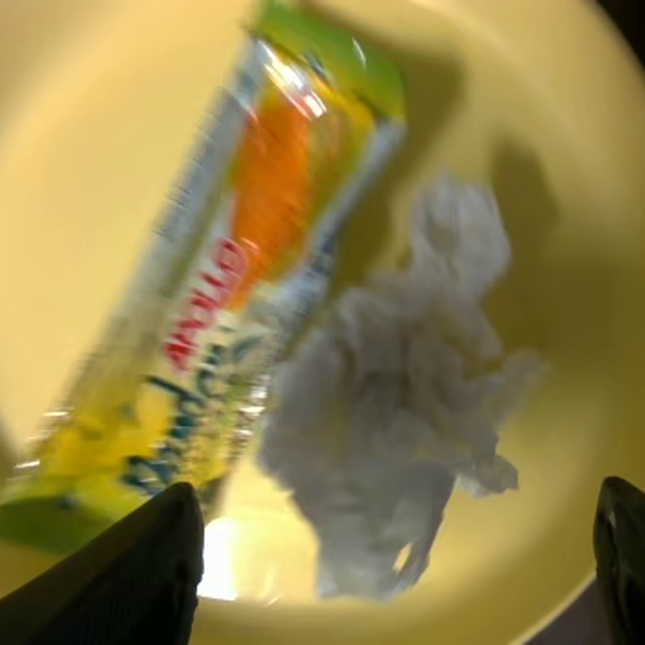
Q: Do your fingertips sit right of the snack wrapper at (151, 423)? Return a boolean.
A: True
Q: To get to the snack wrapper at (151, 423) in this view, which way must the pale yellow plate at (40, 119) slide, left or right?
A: right
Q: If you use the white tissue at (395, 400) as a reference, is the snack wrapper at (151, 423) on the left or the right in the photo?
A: left
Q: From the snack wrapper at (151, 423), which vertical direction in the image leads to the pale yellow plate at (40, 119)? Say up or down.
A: up
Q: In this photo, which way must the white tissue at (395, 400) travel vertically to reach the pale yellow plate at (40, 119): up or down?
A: up
